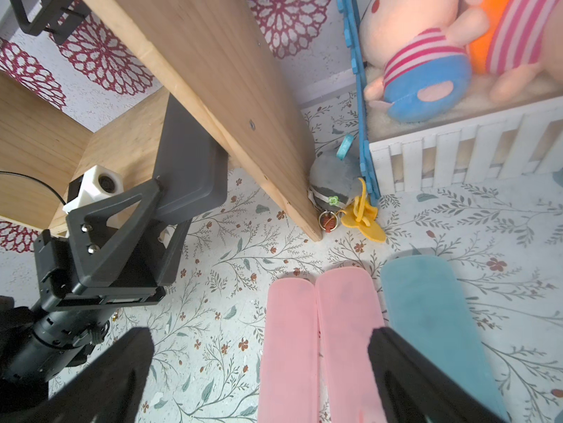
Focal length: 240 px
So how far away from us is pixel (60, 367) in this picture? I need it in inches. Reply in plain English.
8.0 inches, roughly.
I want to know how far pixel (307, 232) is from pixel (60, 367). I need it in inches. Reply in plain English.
11.8 inches
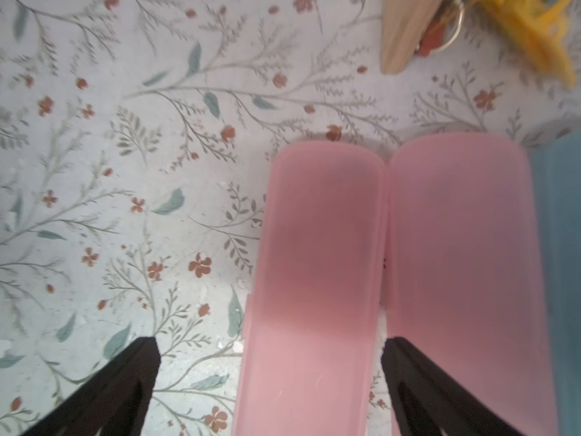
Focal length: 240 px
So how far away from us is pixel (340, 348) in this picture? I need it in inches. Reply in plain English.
6.2 inches, roughly.
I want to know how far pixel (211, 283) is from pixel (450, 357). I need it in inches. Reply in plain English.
6.0 inches
